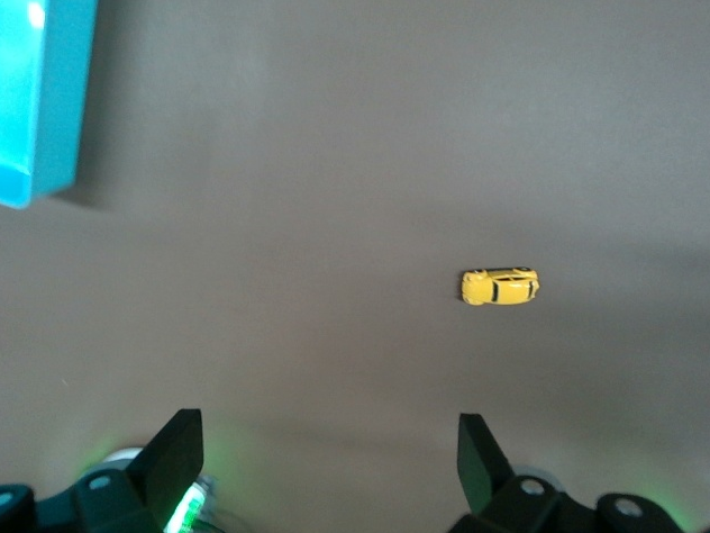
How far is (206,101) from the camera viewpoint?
531 millimetres

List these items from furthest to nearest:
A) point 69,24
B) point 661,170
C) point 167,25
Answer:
point 661,170 → point 167,25 → point 69,24

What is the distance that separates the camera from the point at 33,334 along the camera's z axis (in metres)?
0.613

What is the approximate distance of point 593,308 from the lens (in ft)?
2.086

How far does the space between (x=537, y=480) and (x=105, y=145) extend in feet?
1.966

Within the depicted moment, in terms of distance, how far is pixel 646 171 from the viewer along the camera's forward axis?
1.896ft

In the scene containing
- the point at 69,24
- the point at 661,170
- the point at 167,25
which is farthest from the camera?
the point at 661,170

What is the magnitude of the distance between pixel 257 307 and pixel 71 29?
38.1cm

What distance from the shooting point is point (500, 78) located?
53.7 centimetres

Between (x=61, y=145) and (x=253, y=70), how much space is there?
0.239 metres

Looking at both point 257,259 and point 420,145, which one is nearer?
point 420,145

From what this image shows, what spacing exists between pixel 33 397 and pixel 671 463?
3.393 feet

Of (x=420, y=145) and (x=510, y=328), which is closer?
(x=420, y=145)

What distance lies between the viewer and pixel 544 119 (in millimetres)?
553

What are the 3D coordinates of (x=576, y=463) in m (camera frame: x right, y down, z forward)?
(0.375, 0.333, 0.722)

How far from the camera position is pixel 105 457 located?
0.681 metres

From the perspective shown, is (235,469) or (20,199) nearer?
(20,199)

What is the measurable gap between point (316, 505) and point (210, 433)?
8.68 inches

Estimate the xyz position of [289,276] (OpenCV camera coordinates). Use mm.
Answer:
(-91, 13, 602)

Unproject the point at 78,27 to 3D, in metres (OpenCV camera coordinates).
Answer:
(-0.300, -0.259, 0.475)

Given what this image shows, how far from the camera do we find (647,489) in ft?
2.445

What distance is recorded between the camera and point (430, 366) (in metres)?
0.654

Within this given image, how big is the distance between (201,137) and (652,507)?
0.560 metres
